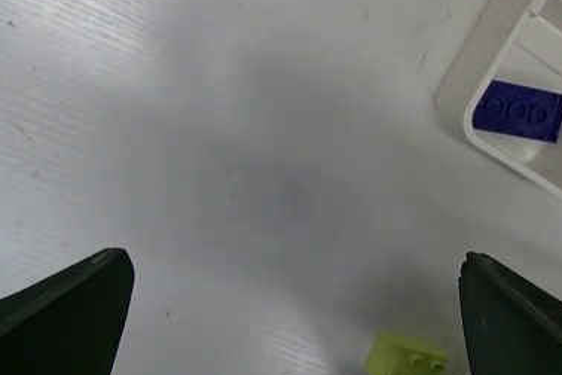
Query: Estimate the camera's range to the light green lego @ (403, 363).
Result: Around 38.7 cm
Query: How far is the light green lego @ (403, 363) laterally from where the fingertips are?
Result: Right by 6.8 cm
